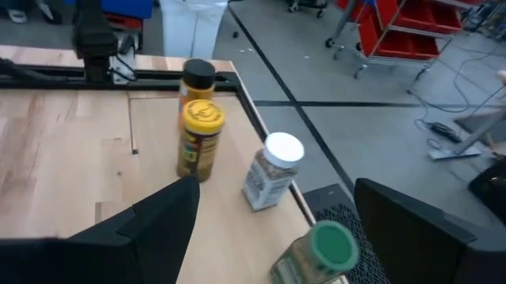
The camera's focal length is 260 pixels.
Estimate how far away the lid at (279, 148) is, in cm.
28.7
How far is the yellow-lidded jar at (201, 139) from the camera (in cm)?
30.9
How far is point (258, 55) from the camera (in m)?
2.67
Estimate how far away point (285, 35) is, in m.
3.25
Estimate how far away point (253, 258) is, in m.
0.30
